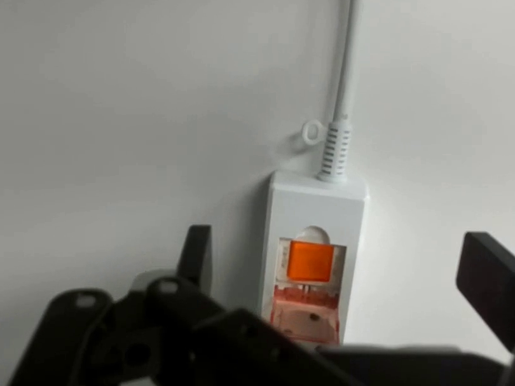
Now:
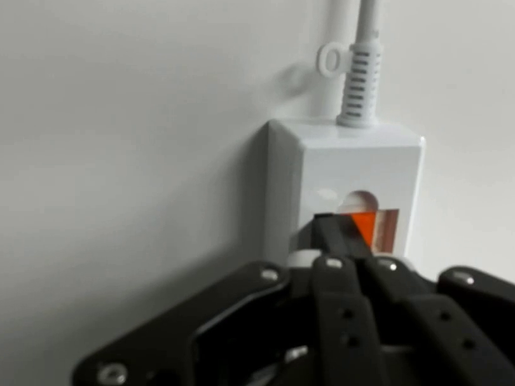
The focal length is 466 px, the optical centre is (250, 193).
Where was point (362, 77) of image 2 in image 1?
[333, 146]
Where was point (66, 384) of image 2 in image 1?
on the gripper
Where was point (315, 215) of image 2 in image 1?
[282, 239]
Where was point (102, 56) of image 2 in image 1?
[169, 115]
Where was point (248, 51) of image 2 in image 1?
[262, 120]
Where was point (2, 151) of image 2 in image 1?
[108, 165]
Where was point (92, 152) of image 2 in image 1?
[157, 174]
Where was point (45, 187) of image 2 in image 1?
[128, 191]
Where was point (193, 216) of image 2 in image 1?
[217, 228]
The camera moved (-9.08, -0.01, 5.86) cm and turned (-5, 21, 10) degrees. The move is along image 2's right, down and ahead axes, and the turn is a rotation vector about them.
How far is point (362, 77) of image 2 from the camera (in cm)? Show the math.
Match in image 1: (333, 146)
Lens distortion: small
Without the rotation = (333, 146) rotated by (5, -21, -10) degrees = (148, 105)
Disparity in x = 148 - 362 = -214 px
Pixels from centre = 148 - 250 = -102 px
Depth = (focal length × move right - pixels from centre × move ahead) / disparity = (466 × (-9.08) - (-102) × 5.86) / (-214) = (-4231.28 - (-597.72)) / (-214) = -3633.56 / (-214) = 17.0 cm
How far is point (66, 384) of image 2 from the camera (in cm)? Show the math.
Match in image 1: it moves with the camera, so can't triangulate
Depth by eye ≈ 8.1 cm
